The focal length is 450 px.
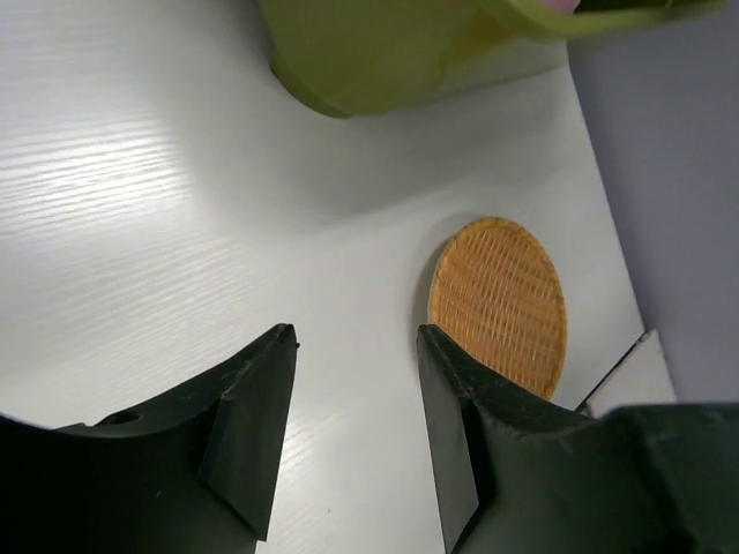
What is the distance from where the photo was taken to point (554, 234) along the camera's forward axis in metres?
0.47

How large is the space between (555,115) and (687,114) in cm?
14.0

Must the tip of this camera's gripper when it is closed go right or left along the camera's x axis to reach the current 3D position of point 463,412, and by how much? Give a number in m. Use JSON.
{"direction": "right", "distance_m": 0.022}

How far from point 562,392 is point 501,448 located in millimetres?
441

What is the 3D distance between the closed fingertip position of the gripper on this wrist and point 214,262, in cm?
14.1

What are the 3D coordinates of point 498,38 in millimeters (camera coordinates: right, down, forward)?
(59, -115, 210)

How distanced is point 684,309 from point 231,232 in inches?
22.17

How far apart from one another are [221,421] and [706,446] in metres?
0.07

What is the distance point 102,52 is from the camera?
234mm

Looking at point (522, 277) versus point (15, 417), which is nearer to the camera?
point (15, 417)

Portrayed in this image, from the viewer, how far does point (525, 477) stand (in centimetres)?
5.1

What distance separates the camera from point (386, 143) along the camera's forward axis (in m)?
0.34

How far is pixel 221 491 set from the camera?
0.08m

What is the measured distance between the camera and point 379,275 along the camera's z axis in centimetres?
32.9

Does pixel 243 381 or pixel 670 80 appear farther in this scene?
pixel 670 80

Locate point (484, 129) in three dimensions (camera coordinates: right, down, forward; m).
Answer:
(0.103, -0.142, 0.416)

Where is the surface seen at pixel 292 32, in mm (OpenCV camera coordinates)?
(-47, -148, 264)

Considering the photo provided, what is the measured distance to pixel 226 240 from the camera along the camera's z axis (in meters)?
0.26

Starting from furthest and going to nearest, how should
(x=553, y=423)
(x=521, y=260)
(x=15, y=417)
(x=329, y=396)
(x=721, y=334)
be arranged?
(x=721, y=334) → (x=521, y=260) → (x=329, y=396) → (x=15, y=417) → (x=553, y=423)

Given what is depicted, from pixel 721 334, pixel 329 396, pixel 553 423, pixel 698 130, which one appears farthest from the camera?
pixel 721 334

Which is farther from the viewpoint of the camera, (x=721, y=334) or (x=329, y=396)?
(x=721, y=334)

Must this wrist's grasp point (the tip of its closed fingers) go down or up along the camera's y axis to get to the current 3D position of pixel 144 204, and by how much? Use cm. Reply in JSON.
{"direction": "up", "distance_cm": 5.8}

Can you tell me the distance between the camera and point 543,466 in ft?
0.15

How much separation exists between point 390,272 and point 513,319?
0.435ft

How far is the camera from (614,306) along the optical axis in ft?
1.74

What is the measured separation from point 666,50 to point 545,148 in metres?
0.17

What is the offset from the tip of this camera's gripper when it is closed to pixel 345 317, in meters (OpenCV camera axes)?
(-0.013, 0.007, 0.160)
